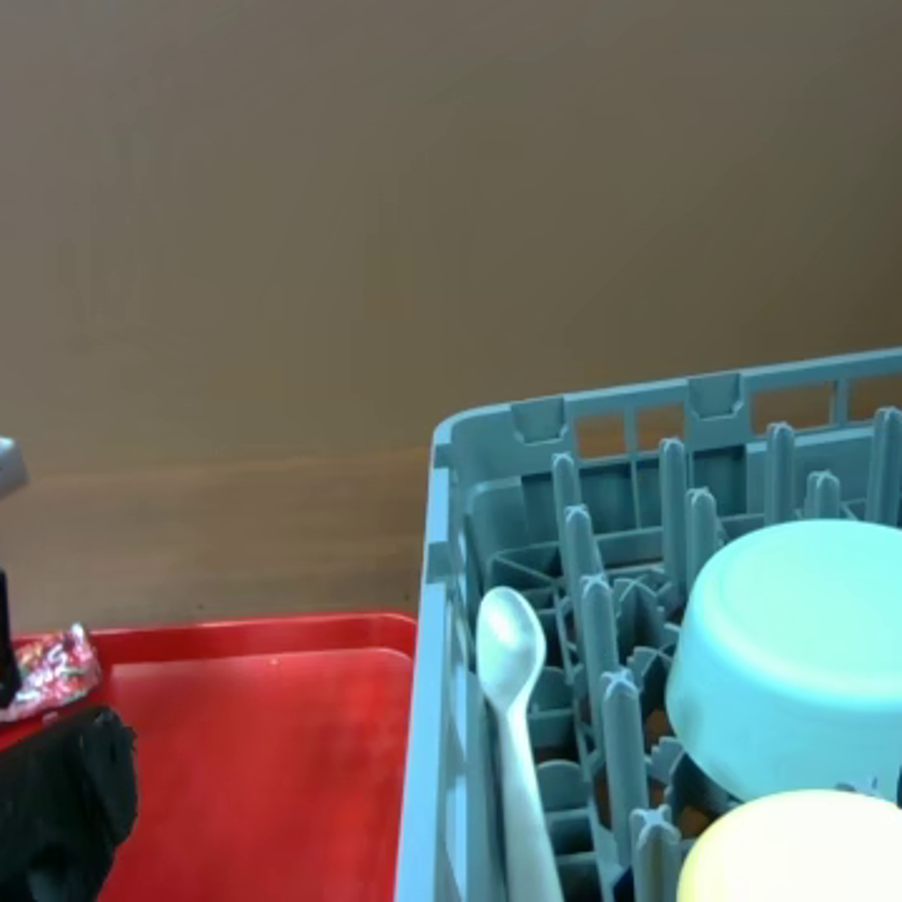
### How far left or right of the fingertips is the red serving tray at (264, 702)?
The arm's lateral step to align the jaws with the red serving tray at (264, 702) is 124 mm to the left.

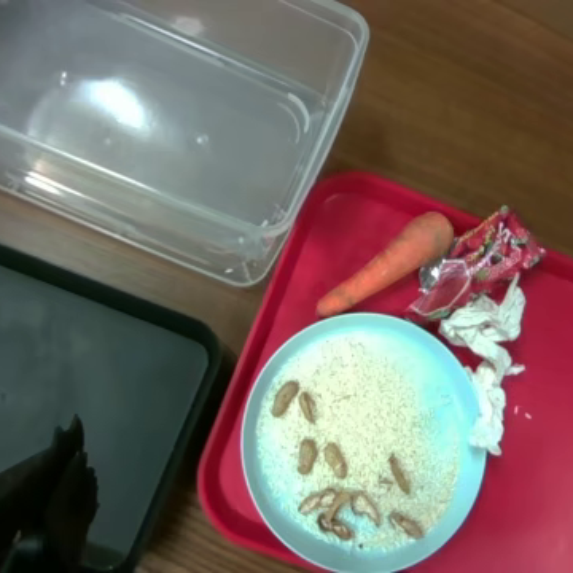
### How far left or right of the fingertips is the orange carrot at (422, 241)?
The arm's lateral step to align the jaws with the orange carrot at (422, 241) is 65 mm to the right.

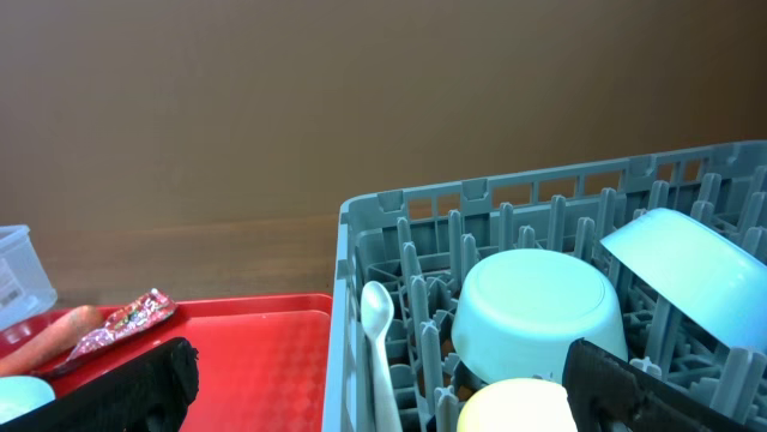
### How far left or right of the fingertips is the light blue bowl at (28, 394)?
The arm's lateral step to align the jaws with the light blue bowl at (28, 394) is 306 mm to the left.

